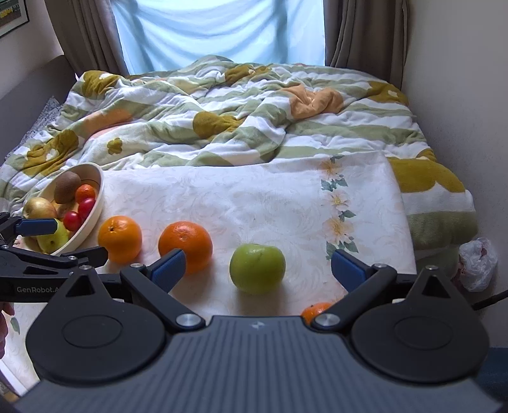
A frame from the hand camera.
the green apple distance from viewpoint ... 196 mm
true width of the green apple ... 51 mm
